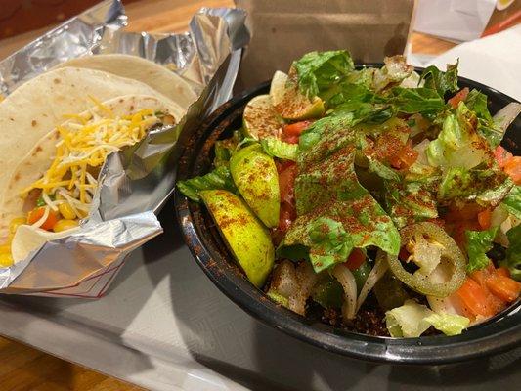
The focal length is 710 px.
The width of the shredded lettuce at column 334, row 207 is 4.0 cm.
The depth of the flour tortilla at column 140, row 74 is 55.1 cm.
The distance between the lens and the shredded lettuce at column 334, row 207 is 35.6 cm.
